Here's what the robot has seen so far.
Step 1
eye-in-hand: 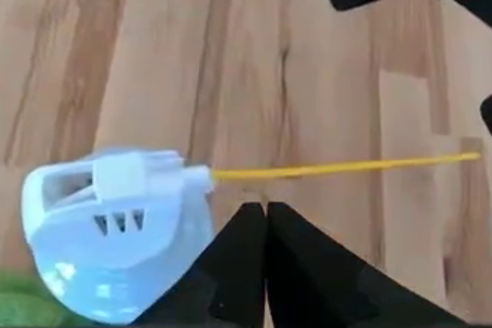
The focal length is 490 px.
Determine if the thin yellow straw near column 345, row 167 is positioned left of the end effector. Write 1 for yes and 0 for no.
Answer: 0
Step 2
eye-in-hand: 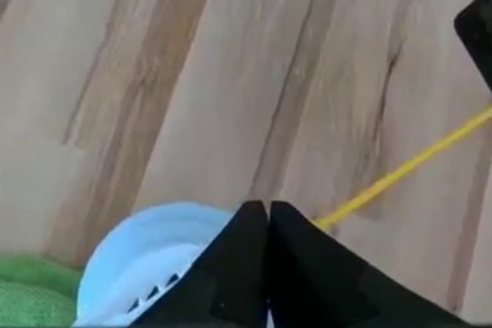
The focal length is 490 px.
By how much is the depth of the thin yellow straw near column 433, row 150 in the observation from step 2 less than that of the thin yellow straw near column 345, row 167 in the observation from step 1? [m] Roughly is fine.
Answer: 0.07 m
